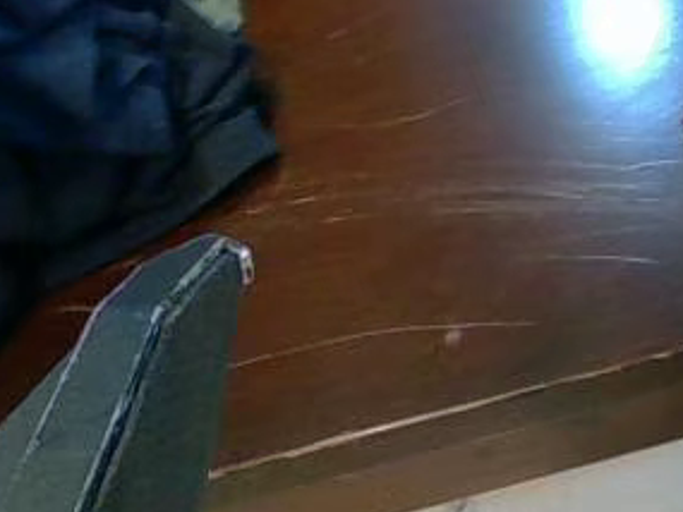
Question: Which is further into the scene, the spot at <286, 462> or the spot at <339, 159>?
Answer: the spot at <339, 159>

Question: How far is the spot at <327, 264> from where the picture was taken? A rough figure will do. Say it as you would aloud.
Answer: thirty-four centimetres

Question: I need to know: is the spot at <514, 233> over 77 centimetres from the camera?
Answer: no

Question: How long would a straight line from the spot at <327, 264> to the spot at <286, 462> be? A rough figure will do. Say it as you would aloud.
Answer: seven centimetres

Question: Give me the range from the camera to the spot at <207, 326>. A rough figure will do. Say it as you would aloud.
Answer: ten centimetres

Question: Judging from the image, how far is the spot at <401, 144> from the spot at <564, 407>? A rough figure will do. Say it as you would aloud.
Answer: thirteen centimetres

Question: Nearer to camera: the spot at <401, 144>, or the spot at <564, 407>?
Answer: the spot at <564, 407>

